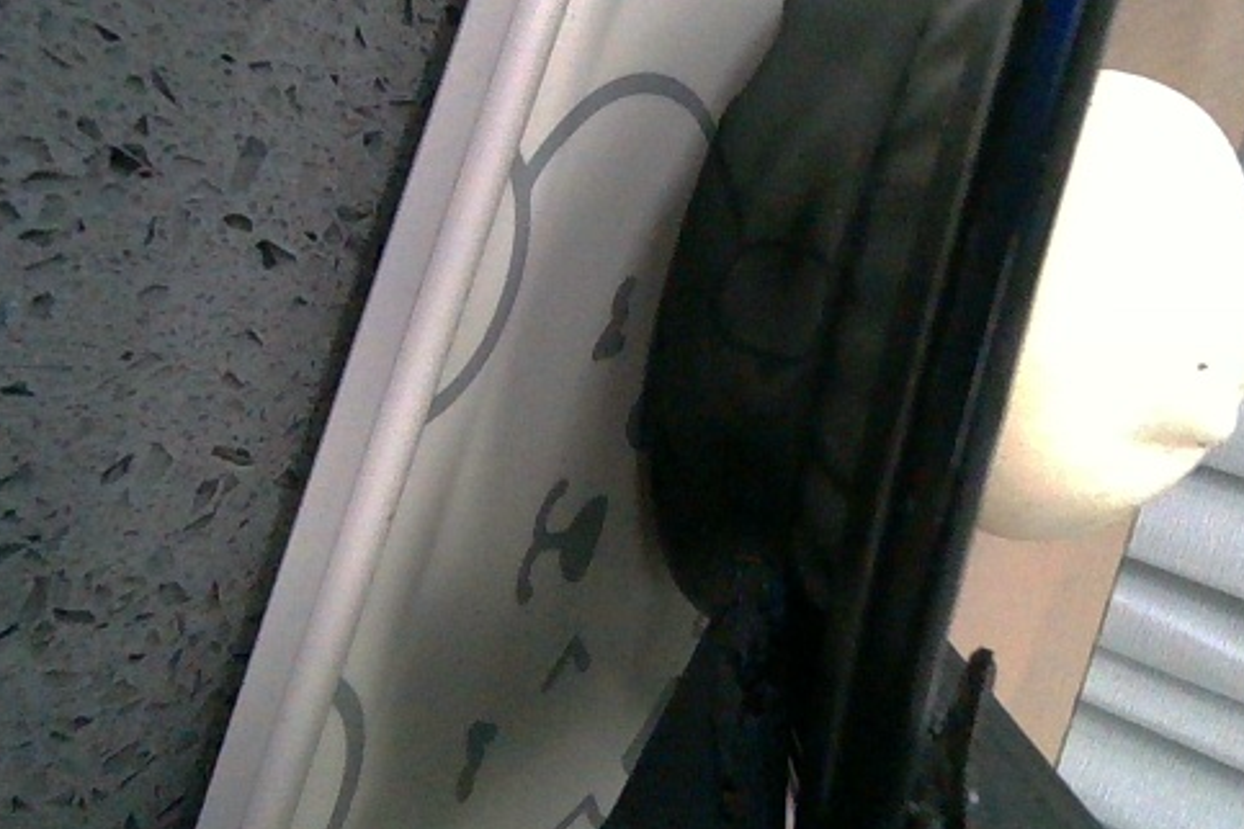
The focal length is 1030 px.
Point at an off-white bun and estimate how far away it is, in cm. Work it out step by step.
Position in the image: (1149, 330)
Endpoints: (1102, 524), (1208, 116)
Apparent size = sqrt((1208 - 1102)^2 + (524 - 116)^2) = 422 px
Real size: about 4.6 cm
Depth = focal length * real size / apparent size = 1030 * 4.6 / 422 = 11.2 cm
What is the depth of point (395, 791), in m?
0.11
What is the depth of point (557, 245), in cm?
10.3
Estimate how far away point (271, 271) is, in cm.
8.4
